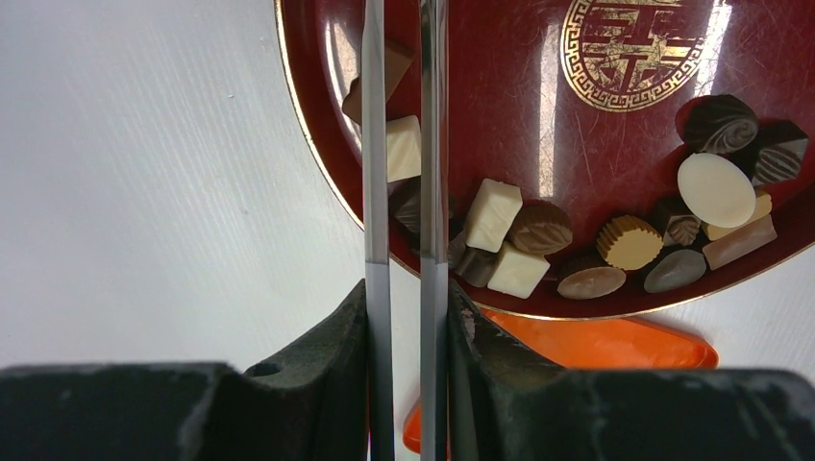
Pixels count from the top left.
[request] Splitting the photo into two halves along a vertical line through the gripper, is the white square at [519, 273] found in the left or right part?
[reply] Right.
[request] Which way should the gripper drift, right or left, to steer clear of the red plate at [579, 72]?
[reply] Left.
